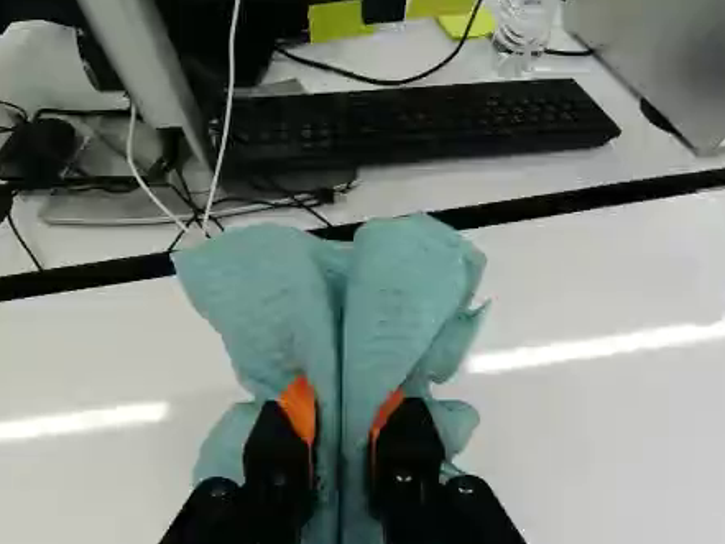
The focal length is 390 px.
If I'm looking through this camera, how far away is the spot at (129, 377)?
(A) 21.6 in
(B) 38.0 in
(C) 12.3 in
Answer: (C) 12.3 in
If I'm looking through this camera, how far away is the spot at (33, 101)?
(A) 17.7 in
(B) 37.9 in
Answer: (A) 17.7 in
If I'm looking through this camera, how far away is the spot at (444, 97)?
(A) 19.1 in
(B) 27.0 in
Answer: (A) 19.1 in
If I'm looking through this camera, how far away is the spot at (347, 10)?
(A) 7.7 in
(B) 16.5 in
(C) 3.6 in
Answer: (B) 16.5 in
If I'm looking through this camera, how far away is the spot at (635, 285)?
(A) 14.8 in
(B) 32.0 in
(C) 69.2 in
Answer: (A) 14.8 in
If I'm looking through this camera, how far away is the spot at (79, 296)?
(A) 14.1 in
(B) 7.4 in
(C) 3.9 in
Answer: (A) 14.1 in
